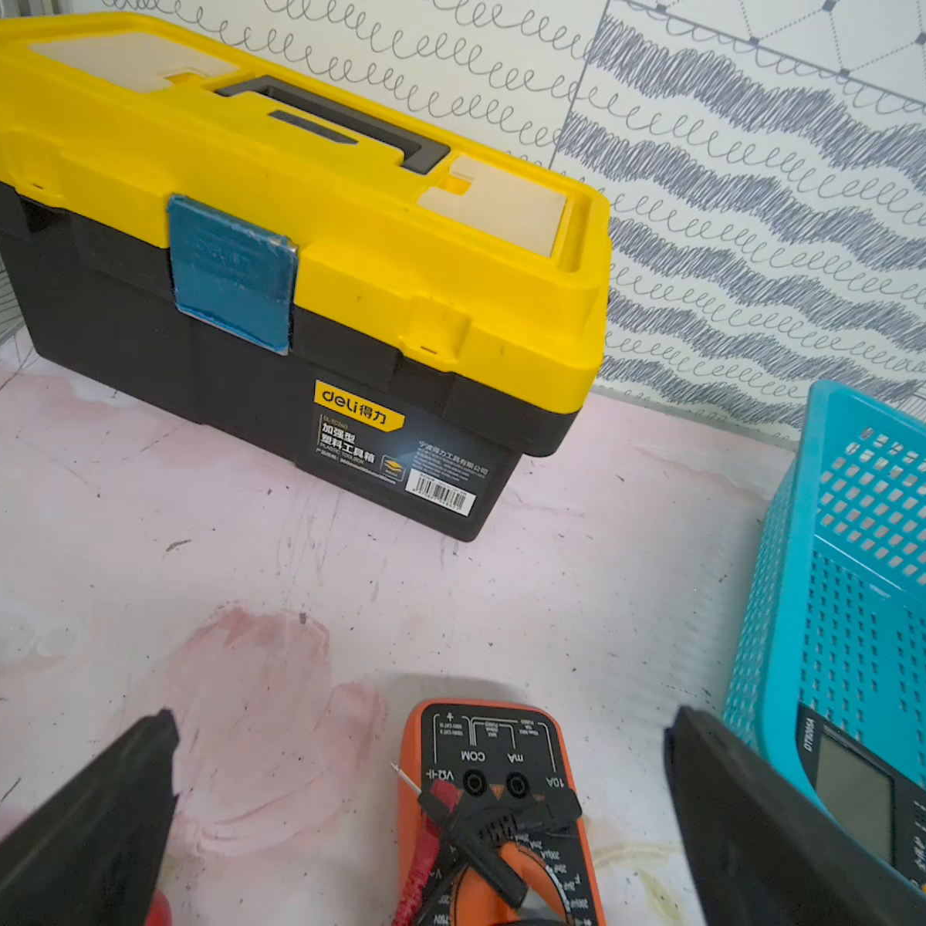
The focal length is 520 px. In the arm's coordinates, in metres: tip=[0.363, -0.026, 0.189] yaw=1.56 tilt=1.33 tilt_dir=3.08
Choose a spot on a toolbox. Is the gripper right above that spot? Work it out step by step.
Toolbox: pixel (334, 281)
Where the gripper would land: below the picture
Offset right in the picture: about -0.040 m
Offset up in the picture: about 0.186 m
Picture right, in the arm's axes = (cos(yaw), sin(yaw)) = (cos(1.56), sin(1.56)) = (0.011, 1.000)
Picture up, in the arm's axes = (-sin(yaw), cos(yaw)) = (-1.000, 0.011)
Move = offset right * picture right + offset up * picture up = -0.040 * (0.011, 1.000) + 0.186 * (-1.000, 0.011) = (-0.186, -0.038) m
New position = tip + move = (0.363, -0.026) + (-0.186, -0.038) = (0.177, -0.064) m
Distance to move = sqrt((-0.186)^2 + (-0.038)^2) = 0.190 m
Lined up (within 0.02 m)? 0.190 >= 0.02, so no
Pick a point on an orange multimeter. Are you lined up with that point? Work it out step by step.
Orange multimeter: pixel (478, 744)
Where the gripper would land: below the picture
Offset right in the picture: about 0.053 m
Offset up in the picture: about 0.056 m
Picture right, in the arm's axes = (cos(yaw), sin(yaw)) = (cos(1.56), sin(1.56)) = (0.011, 1.000)
Picture up, in the arm's axes = (-sin(yaw), cos(yaw)) = (-1.000, 0.011)
Move = offset right * picture right + offset up * picture up = 0.053 * (0.011, 1.000) + 0.056 * (-1.000, 0.011) = (-0.055, 0.054) m
New position = tip + move = (0.363, -0.026) + (-0.055, 0.054) = (0.308, 0.028) m
Distance to move = sqrt((-0.055)^2 + 0.054^2) = 0.077 m
Lined up (within 0.02 m)? 0.077 >= 0.02, so no
